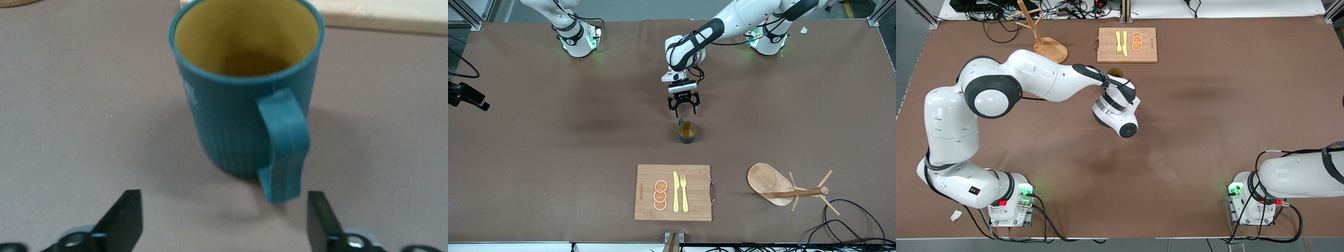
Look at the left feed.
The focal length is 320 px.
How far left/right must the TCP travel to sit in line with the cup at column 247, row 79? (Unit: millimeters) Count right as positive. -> 12
